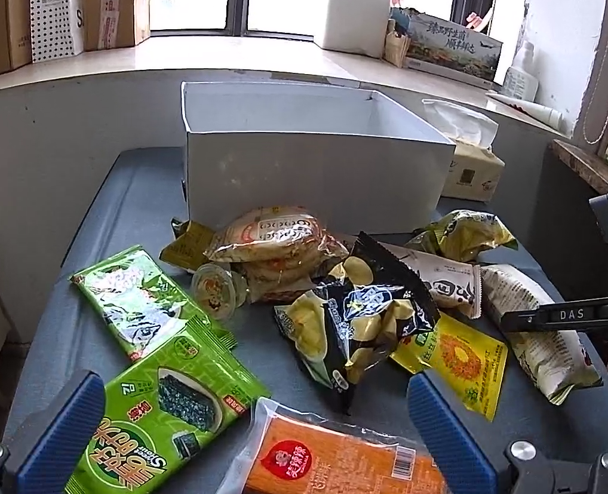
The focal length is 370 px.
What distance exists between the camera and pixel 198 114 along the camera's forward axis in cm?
46.5

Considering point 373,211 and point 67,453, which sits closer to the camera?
point 67,453

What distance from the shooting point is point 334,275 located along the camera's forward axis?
0.286 metres

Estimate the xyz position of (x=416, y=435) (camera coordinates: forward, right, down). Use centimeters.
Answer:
(23.0, 8.4, 13.2)

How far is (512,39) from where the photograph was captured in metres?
0.800

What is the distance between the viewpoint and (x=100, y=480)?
0.152m

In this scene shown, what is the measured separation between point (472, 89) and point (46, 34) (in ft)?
3.275

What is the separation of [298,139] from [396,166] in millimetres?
115

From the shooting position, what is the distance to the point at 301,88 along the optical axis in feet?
1.610

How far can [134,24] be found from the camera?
651mm

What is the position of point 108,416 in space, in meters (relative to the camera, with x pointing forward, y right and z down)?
(0.180, -0.115, 0.101)

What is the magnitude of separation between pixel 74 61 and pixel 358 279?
26.15 inches

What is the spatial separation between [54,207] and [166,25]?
2.176 feet

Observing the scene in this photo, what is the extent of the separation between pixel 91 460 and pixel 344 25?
95.7 cm

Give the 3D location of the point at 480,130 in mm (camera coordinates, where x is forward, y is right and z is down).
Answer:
(510, 280, -183)

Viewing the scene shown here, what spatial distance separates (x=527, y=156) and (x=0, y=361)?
1406 millimetres

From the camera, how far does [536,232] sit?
2.658 feet

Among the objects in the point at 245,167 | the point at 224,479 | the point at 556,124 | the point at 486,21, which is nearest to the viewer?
the point at 224,479

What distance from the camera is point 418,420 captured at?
4.04 inches

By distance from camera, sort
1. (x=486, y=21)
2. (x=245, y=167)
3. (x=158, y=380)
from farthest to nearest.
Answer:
(x=486, y=21), (x=245, y=167), (x=158, y=380)

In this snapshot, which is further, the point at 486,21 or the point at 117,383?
the point at 486,21

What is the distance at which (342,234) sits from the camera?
14.58 inches
